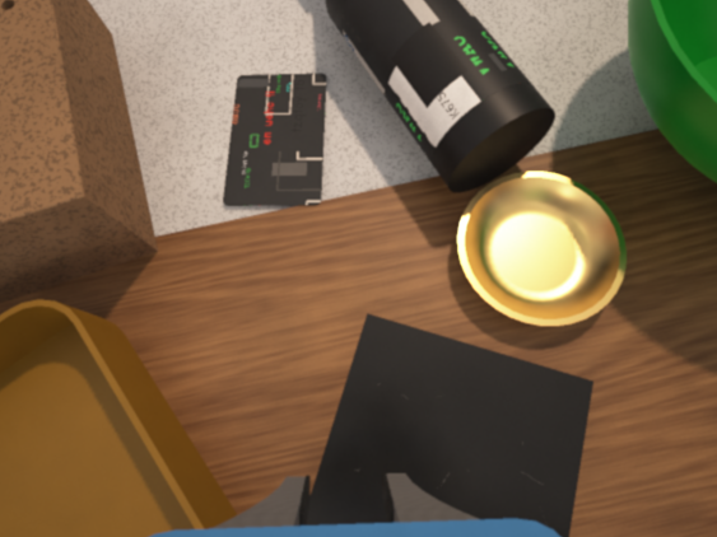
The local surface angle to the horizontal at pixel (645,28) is 84°.
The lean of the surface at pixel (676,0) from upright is 41°.
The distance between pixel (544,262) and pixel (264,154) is 16.0 centimeters.
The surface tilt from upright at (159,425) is 0°.
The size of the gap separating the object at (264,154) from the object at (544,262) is 7.5 centimeters.
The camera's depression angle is 72°.
